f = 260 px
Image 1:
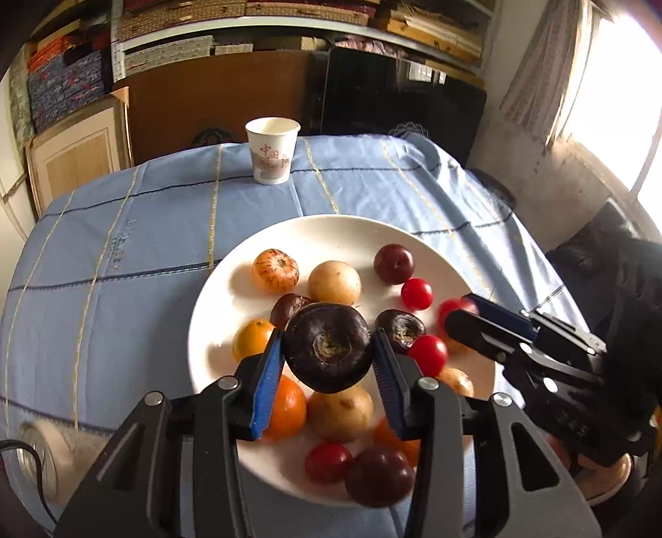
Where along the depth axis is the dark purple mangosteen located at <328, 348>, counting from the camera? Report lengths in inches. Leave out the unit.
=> 4.3
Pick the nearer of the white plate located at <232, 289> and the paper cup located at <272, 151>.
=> white plate
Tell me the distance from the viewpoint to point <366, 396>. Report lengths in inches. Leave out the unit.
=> 5.9
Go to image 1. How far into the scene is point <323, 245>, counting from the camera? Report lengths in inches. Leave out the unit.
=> 10.1
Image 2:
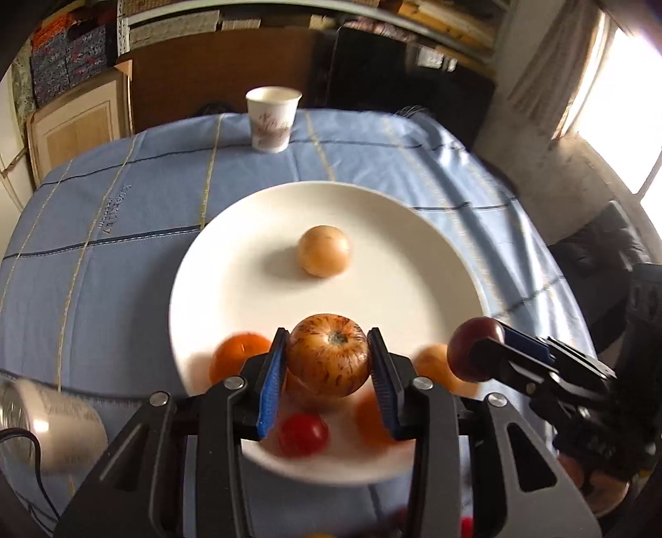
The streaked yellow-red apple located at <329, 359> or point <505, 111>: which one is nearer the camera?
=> streaked yellow-red apple located at <329, 359>
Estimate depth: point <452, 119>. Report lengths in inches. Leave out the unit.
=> 42.9
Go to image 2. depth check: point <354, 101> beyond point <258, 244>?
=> yes
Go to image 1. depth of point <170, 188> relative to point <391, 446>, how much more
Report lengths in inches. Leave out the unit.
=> 7.3
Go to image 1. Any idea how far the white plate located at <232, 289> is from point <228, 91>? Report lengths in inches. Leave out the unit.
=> 40.4
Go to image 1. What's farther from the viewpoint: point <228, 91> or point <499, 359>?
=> point <228, 91>
